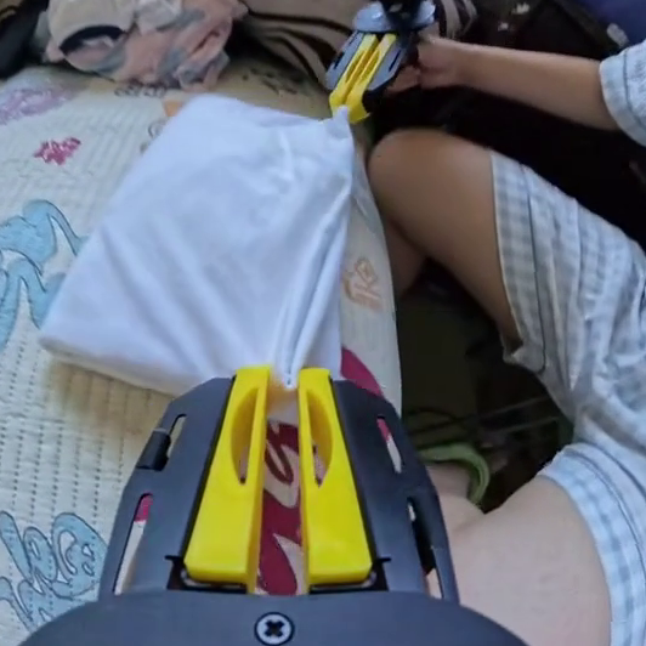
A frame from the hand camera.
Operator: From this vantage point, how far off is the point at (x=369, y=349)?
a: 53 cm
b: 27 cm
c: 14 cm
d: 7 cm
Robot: b
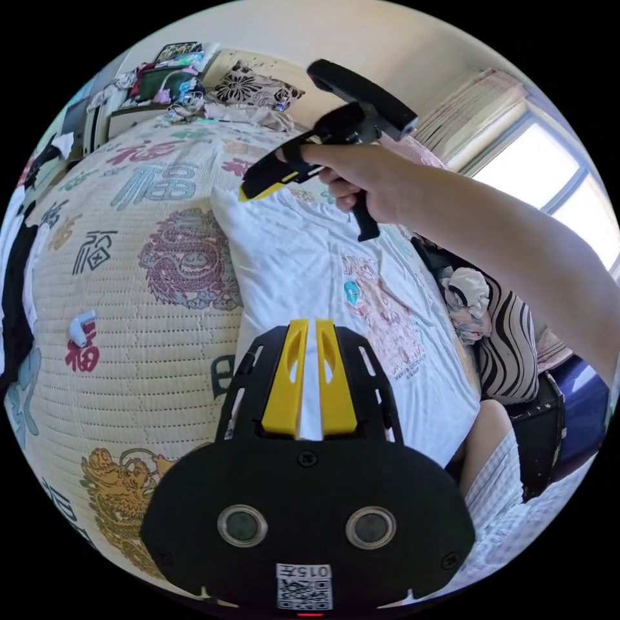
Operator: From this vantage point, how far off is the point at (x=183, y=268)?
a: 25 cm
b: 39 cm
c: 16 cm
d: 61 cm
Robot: c
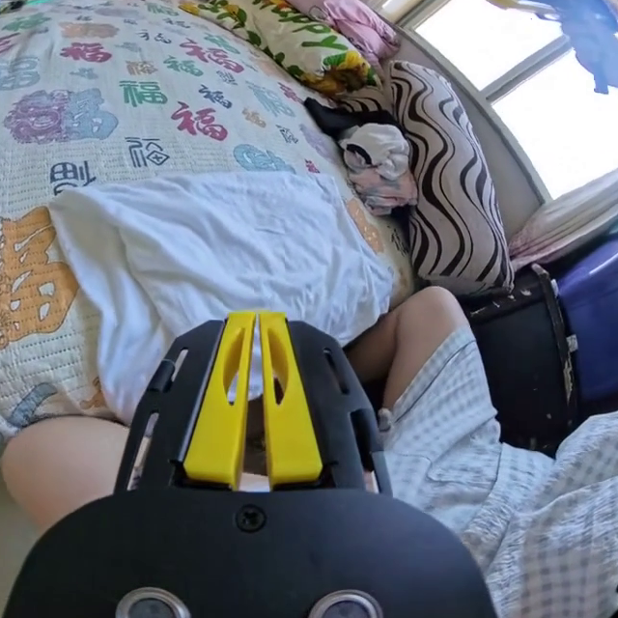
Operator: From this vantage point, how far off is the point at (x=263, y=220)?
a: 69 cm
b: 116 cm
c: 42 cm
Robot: c
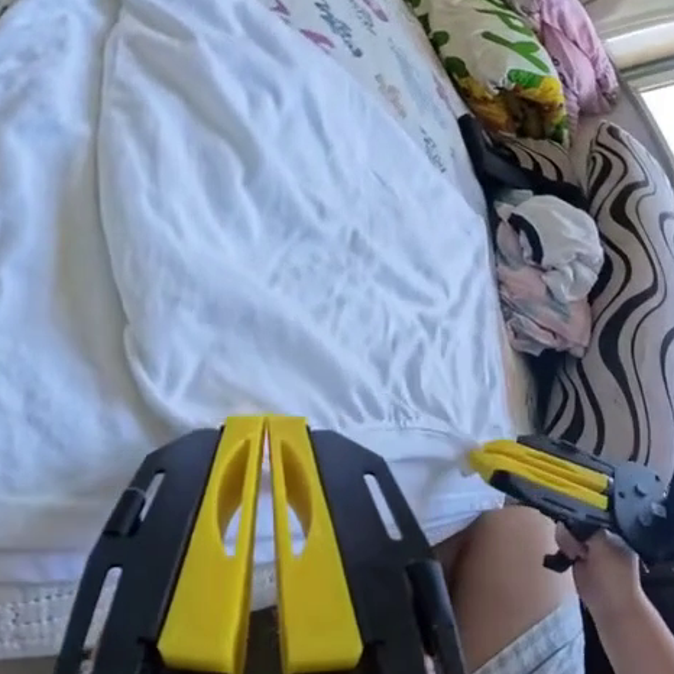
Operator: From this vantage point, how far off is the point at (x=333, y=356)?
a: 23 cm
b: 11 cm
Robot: a
